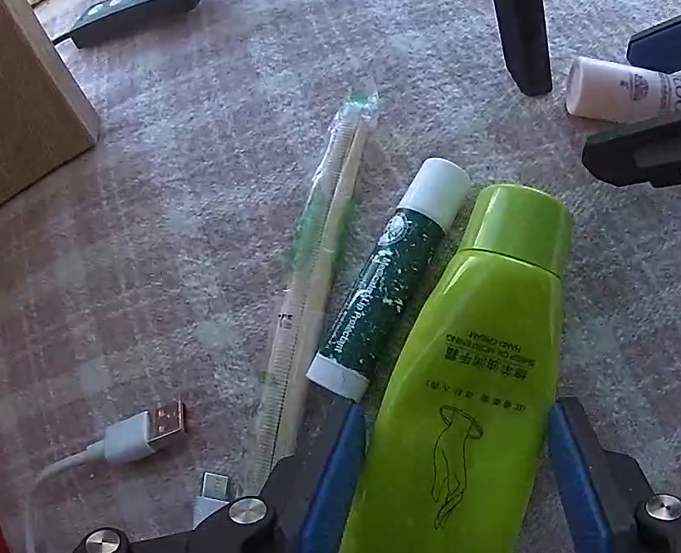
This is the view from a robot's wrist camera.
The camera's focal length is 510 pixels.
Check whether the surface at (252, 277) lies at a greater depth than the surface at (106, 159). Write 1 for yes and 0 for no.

0

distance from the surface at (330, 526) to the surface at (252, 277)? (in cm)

Around 8.2 cm, point to point.

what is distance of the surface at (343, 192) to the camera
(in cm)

The surface at (343, 192) sits about 15.0 cm away.

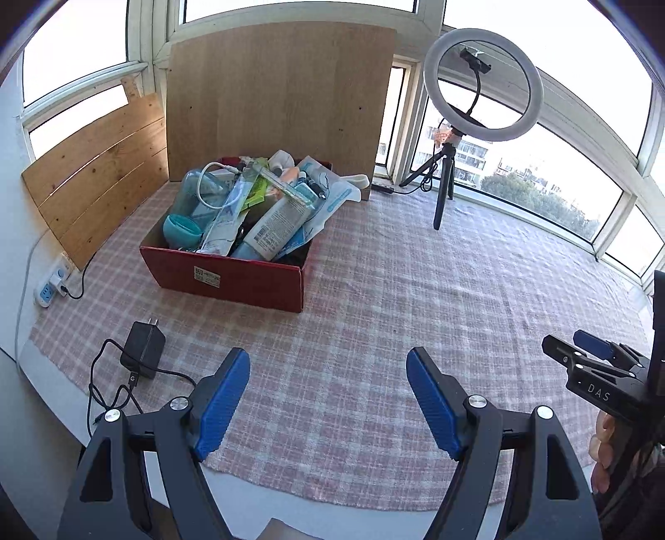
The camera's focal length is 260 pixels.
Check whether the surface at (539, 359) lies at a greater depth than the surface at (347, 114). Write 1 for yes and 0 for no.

0

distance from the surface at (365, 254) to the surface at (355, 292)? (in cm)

Around 8.8 cm, point to point.

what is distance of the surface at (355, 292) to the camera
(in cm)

The surface at (355, 292) sits about 38.1 cm away.

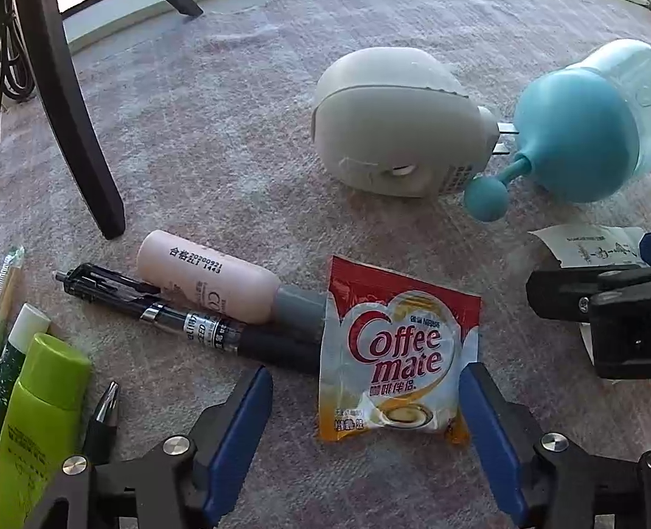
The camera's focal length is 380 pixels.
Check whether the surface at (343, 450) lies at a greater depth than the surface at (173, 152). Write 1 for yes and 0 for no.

0

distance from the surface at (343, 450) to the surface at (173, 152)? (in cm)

Around 15.0 cm, point to point.

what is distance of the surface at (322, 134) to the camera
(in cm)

The surface at (322, 134) sits about 13.0 cm away.

